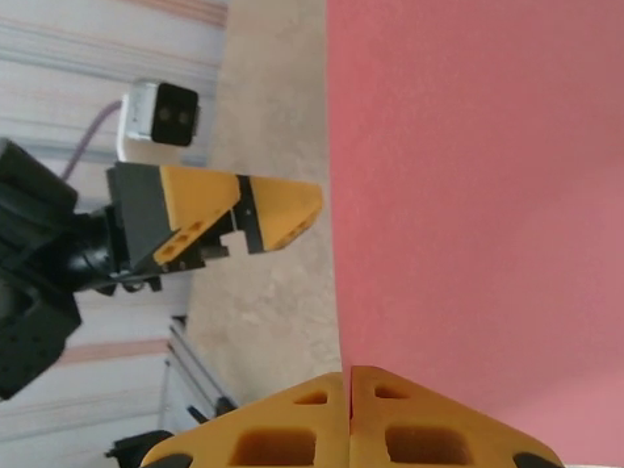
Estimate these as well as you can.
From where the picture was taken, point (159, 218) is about 27.8 cm away.
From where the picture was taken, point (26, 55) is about 64.2 cm away.
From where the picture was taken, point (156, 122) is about 34.5 cm away.
